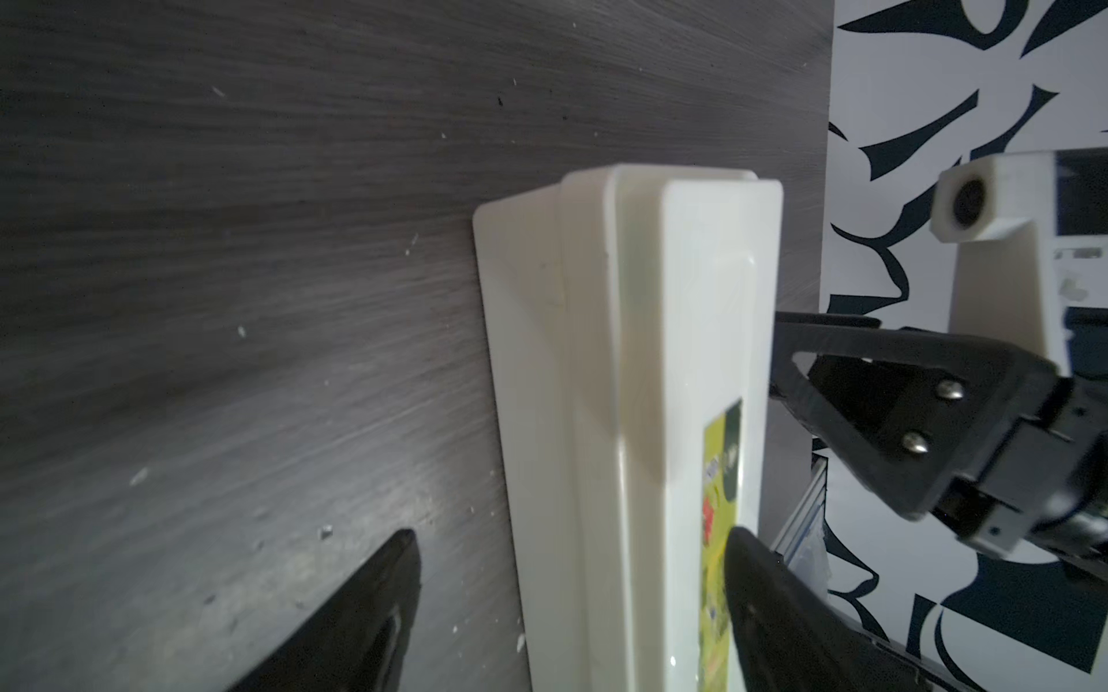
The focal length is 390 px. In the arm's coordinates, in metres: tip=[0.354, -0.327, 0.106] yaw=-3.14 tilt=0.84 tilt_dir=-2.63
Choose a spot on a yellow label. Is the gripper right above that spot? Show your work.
Yellow label: at (721, 433)
Where the gripper would land: (415, 452)
Offset right in the picture: about 0.064 m
Offset up in the picture: about 0.016 m
Picture right, in the arm's axes = (cos(yaw), sin(yaw)) = (cos(-3.14), sin(-3.14)) = (-1.000, -0.002)
Picture up, in the arm's axes = (-sin(yaw), cos(yaw)) = (0.002, -1.000)
Move = offset right * picture right + offset up * picture up = 0.064 * (-1.000, -0.002) + 0.016 * (0.002, -1.000) = (-0.064, -0.016) m
Goal = tip + move = (0.354, -0.327) + (-0.064, -0.016) = (0.290, -0.343) m
Length of the move = sqrt((-0.064)^2 + (-0.016)^2) = 0.066 m
Lined up (within 0.02 m)? 0.066 >= 0.02, so no
